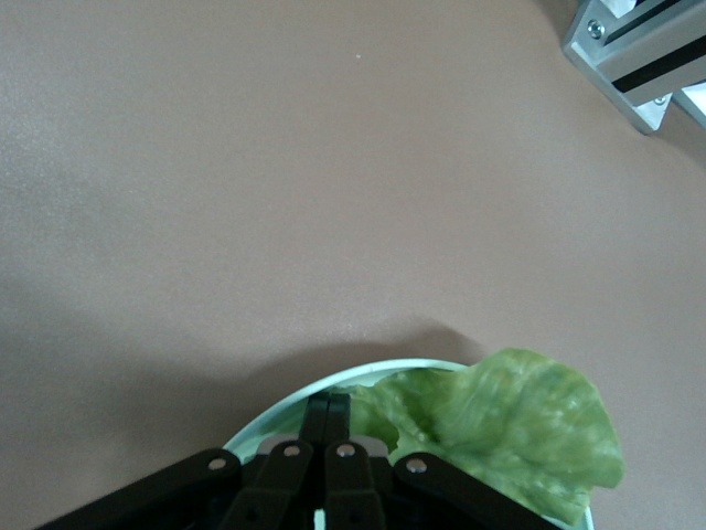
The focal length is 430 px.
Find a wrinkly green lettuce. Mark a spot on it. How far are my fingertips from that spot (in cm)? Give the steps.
Where the fingertips would meet: pixel (329, 431), depth ≈ 16.4 cm
Wrinkly green lettuce: pixel (519, 420), depth ≈ 15.9 cm
Forward = object depth - fingertip depth = 15.9 - 16.4 = -0.5 cm
Right of the fingertips ≈ 7.1 cm
Down from the fingertips ≈ -0.6 cm
Straight-line distance = sqrt(forward^2 + right^2 + down^2) = sqrt((-0.5)^2 + 7.1^2 + (-0.6)^2) = 7.1 cm
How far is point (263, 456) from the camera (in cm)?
11.9
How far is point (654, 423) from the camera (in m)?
0.25
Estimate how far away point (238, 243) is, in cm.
17.0
